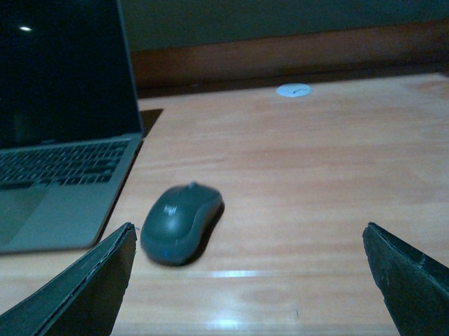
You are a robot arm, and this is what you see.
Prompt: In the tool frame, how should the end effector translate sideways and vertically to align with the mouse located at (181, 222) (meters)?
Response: Move the gripper 0.044m left and 0.084m down.

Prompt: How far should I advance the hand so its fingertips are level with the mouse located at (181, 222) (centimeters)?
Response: It's 10.4cm.

